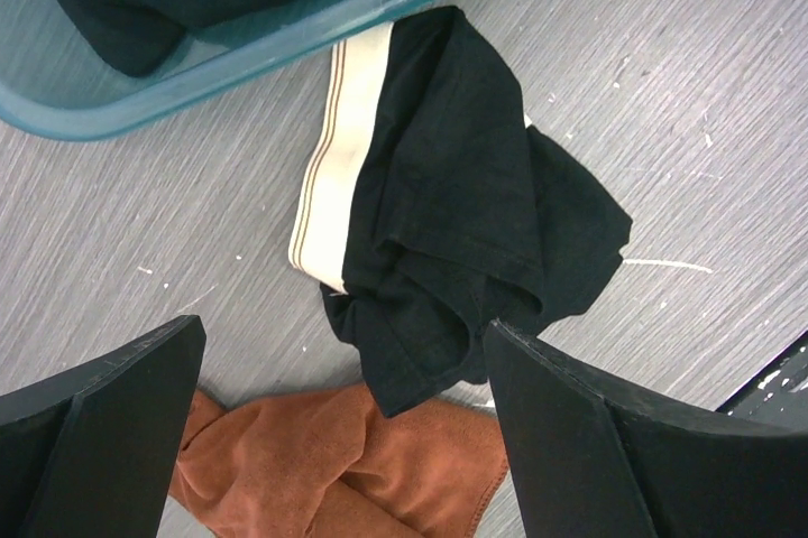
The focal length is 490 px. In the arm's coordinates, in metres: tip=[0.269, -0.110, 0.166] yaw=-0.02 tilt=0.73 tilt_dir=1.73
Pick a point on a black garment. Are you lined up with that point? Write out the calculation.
Black garment: at (486, 235)
Spot straight below the gripper: (377, 273)
Offset right in the picture ~ 0.054 m
Offset up in the picture ~ 0.021 m
Picture right, in the arm's axes = (cos(yaw), sin(yaw)) = (cos(-0.02), sin(-0.02)) = (1.000, -0.020)
Picture up, in the arm's axes = (-sin(yaw), cos(yaw)) = (0.020, 1.000)
Move = offset right * picture right + offset up * picture up = 0.054 * (1.000, -0.020) + 0.021 * (0.020, 1.000) = (0.054, 0.020) m
New position = tip + move = (0.269, -0.110) + (0.054, 0.020) = (0.323, -0.090) m
Distance to move = sqrt(0.054**2 + 0.020**2) = 0.058 m
Lined up (within 0.02 m)? 0.058 >= 0.02, so no
